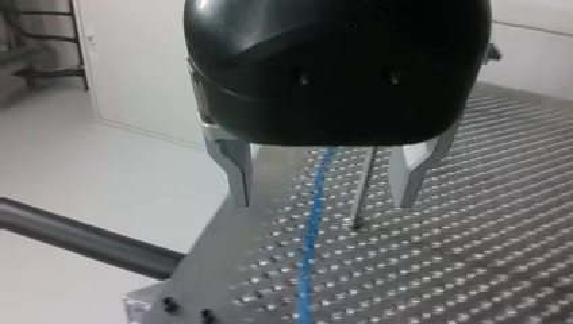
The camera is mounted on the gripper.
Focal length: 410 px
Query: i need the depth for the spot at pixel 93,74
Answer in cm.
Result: Maybe 165.4 centimetres.
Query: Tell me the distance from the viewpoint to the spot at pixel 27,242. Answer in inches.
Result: It's 48.4 inches away.
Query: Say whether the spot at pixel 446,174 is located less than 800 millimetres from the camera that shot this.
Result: Yes
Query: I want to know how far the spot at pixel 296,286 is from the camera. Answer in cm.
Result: Close to 34.3 centimetres.
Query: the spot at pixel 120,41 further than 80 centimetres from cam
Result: Yes
